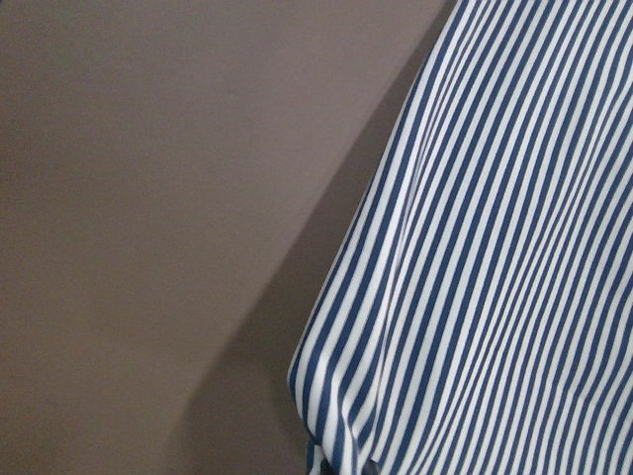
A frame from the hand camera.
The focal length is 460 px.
- From where this photo was taken, how far away is point (438, 211)?
[A] 0.07 m [B] 0.04 m [C] 0.22 m [D] 0.13 m
- C
- Less than 0.1 m between the lens and point (31, 66)?
[A] No [B] Yes
- A
- What distance separates point (177, 325) from the camera?
[A] 0.83 m [B] 0.22 m [C] 0.42 m
- B
- Point (348, 31) is how far from the camera?
[A] 0.23 m [B] 0.11 m
- A
- From the camera's point of view, is point (404, 231) more than 0.12 m away?
[A] Yes [B] No
- A
- How far does point (357, 162) lie from the point of view of this shot?
[A] 0.22 m [B] 0.13 m
- A
- What distance is point (16, 330) from the camera at?
[A] 0.06 m [B] 0.21 m [C] 0.11 m
- B
